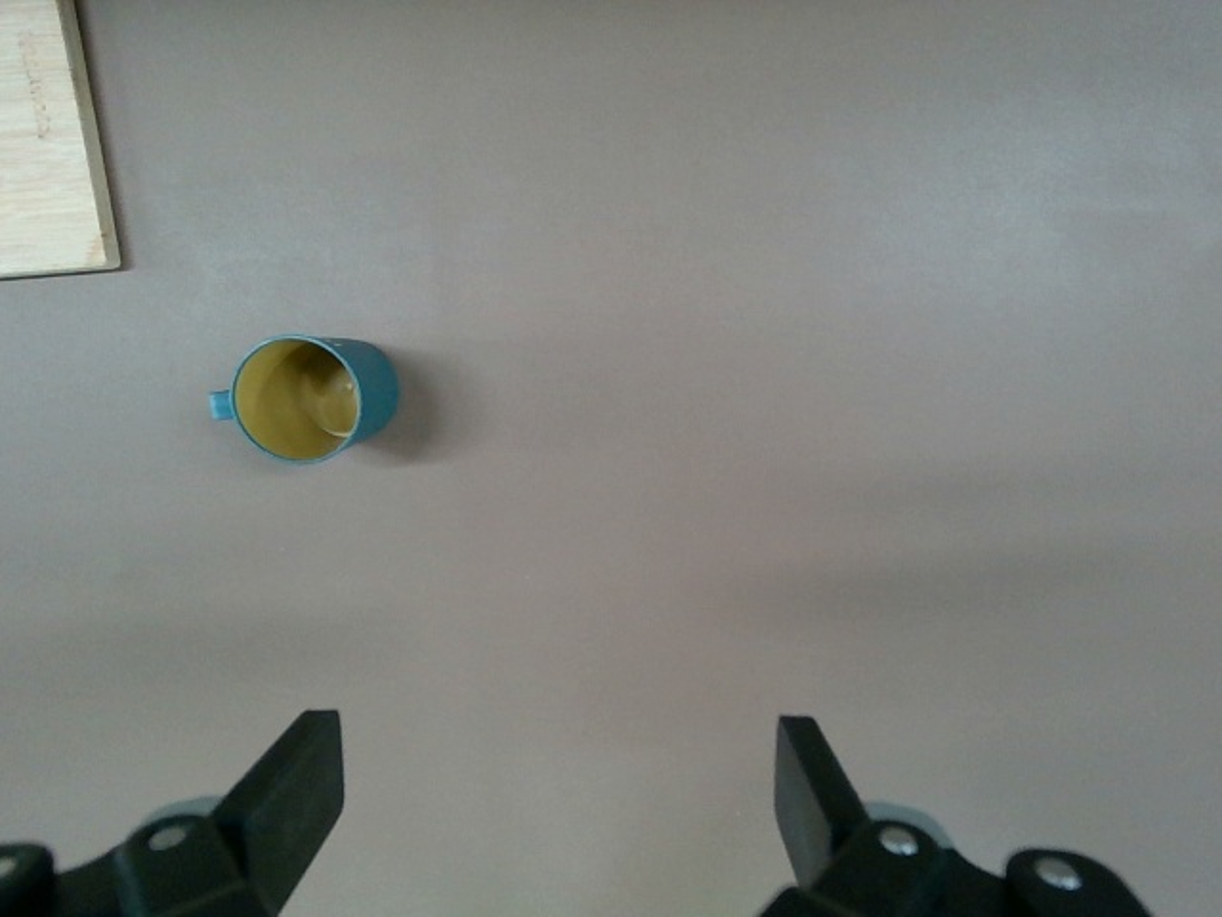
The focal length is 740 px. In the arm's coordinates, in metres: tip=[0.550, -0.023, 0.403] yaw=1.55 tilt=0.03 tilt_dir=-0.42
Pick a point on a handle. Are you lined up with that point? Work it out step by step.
Handle: pixel (222, 405)
Going straight down, the gripper lands at: (601, 465)
Offset right in the picture ≈ -0.243 m
Offset up in the picture ≈ 0.053 m
Picture right, in the arm's axes = (cos(yaw), sin(yaw)) = (cos(1.55), sin(1.55)) = (0.021, 1.000)
Picture up, in the arm's axes = (-sin(yaw), cos(yaw)) = (-1.000, 0.021)
Move = offset right × picture right + offset up × picture up = -0.243 × (0.021, 1.000) + 0.053 × (-1.000, 0.021) = (-0.058, -0.242) m
Target = tip + move = (0.550, -0.023) + (-0.058, -0.242) = (0.492, -0.265) m
Length of the move = √((-0.058)² + (-0.242)²) = 0.249 m
Lined up (within 0.02 m)? 0.249 ≥ 0.02, so no
